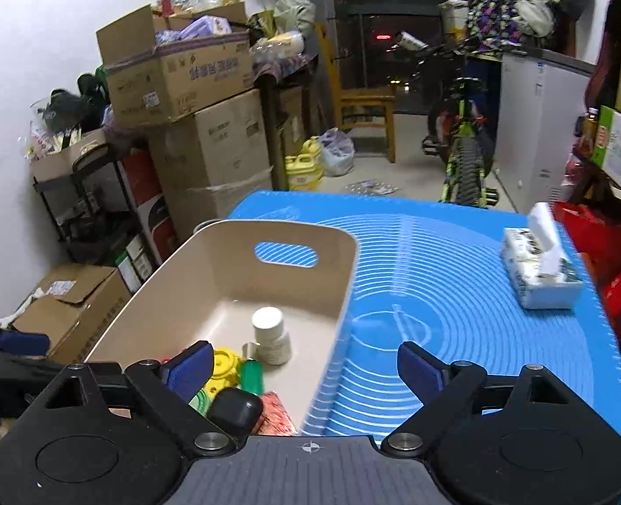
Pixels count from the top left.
Question: Give an estimate of the distance between pixel (358, 235) and pixel (453, 117).
[A] 0.80 meters
[B] 1.32 meters
Answer: [B]

Question: Please compute the straight-line distance between pixel (459, 253) and pixel (301, 73).
[A] 0.67 meters
[B] 2.26 meters
[C] 1.51 meters
[D] 1.01 meters
Answer: [C]

Question: How much further from the lens than pixel (459, 253) is pixel (308, 158)?
[A] 1.09 meters
[B] 2.35 meters
[C] 0.24 meters
[D] 0.51 meters
Answer: [A]

Question: please estimate depth for pixel (453, 117)
[A] 1.48 meters
[B] 0.82 meters
Answer: [A]

